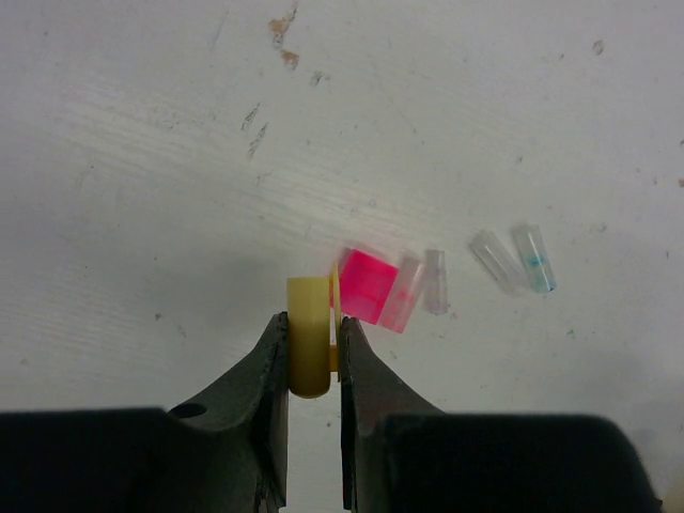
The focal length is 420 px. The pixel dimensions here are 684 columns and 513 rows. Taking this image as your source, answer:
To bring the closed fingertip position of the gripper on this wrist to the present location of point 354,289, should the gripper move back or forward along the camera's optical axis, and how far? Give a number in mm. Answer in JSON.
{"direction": "forward", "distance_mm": 51}

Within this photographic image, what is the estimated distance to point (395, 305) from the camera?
21.8cm

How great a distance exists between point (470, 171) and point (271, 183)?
0.348ft

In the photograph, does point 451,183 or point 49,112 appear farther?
point 451,183

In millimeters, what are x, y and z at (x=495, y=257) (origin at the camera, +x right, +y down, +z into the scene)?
(82, -1, 234)

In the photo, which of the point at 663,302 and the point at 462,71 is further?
the point at 663,302

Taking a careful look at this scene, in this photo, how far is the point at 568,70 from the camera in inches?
9.23

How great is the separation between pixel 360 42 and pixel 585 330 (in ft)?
0.704

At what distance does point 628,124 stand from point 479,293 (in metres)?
0.142

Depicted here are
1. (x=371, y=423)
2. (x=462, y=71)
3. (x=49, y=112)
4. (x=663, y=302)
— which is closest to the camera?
(x=371, y=423)

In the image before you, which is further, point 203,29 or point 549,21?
point 549,21

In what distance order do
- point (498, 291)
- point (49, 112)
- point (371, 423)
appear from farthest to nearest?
point (498, 291), point (49, 112), point (371, 423)

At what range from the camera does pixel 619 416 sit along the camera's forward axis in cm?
27.6

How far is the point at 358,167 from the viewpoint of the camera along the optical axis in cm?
20.6

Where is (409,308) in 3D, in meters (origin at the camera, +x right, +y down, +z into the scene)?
(0.032, 0.026, 0.222)

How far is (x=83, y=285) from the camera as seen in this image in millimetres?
177

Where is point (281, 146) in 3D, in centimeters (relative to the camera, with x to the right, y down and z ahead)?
(-3.1, -5.3, 19.4)

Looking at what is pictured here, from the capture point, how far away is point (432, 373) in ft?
0.756

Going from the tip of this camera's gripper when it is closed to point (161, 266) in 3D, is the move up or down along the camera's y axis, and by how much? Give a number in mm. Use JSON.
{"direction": "up", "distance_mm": 21}

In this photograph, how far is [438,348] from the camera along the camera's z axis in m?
0.230

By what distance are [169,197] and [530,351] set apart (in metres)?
0.215

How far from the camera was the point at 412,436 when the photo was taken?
40 millimetres

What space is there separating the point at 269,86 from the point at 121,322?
0.125 metres

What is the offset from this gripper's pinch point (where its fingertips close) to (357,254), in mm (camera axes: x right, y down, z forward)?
(12, -27, 53)

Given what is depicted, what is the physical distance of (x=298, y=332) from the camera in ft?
0.436

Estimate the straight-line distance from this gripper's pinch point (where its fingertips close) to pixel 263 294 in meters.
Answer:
0.061

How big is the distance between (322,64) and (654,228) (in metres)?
0.233
